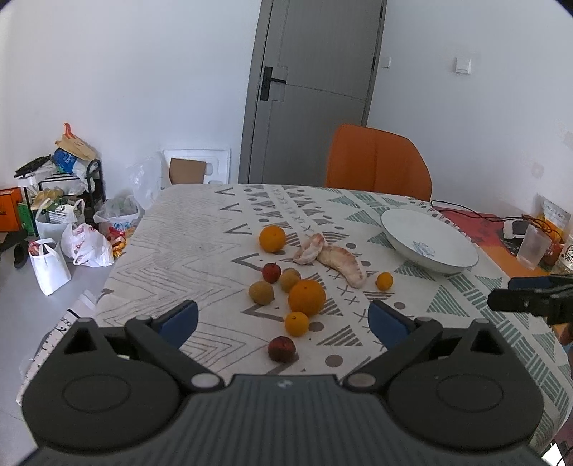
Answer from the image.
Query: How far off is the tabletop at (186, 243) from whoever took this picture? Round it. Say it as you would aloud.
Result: Thirty-seven centimetres
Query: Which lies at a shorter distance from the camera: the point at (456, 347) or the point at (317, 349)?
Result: The point at (456, 347)
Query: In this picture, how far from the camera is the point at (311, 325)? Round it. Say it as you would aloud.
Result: Twenty-eight centimetres
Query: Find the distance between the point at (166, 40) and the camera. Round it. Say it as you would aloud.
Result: One hundred twenty centimetres
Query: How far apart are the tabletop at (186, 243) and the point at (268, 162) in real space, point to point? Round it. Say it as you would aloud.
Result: One hundred fifty-three centimetres
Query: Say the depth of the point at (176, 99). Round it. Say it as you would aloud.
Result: One hundred forty-three centimetres
